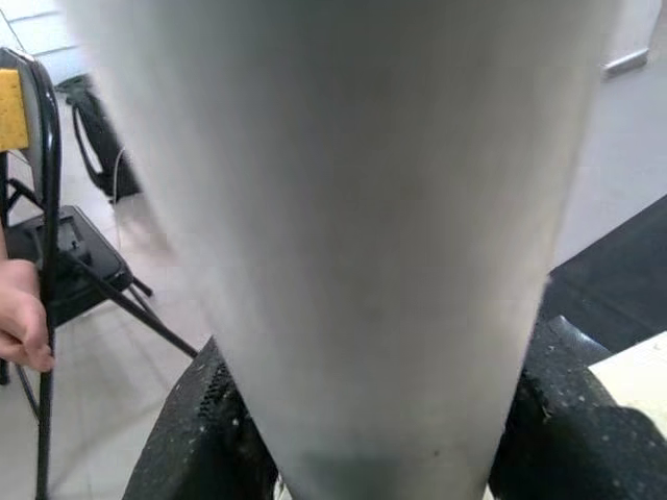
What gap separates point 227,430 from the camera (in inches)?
2.43

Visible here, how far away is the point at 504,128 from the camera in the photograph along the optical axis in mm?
44

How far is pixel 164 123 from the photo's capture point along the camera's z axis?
1.92 inches

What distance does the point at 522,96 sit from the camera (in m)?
0.043

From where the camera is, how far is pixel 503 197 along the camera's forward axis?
51 millimetres

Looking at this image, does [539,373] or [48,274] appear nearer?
[539,373]

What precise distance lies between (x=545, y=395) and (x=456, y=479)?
2.0 cm

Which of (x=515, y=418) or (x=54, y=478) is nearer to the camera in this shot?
(x=515, y=418)

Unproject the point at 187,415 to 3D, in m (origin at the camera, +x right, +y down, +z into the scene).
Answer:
(-0.022, 0.025, 0.062)

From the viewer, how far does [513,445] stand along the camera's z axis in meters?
0.064

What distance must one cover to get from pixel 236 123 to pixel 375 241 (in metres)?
0.020

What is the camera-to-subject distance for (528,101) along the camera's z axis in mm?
44

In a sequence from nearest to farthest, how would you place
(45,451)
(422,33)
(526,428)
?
(422,33) < (526,428) < (45,451)

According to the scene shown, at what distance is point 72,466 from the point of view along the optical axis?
0.984m

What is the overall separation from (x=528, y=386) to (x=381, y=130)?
4.5 cm

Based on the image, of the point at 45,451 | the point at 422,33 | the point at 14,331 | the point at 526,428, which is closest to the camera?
the point at 422,33

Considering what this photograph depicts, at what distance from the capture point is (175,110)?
0.045 m

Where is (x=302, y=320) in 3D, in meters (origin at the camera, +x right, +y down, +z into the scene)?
(-0.004, 0.010, 0.058)

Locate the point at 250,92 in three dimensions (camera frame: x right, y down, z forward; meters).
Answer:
(-0.008, -0.015, 0.041)

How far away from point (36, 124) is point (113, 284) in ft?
1.042

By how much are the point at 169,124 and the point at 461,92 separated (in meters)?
0.032

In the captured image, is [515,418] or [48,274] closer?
[515,418]

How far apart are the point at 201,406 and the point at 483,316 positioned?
4.4cm
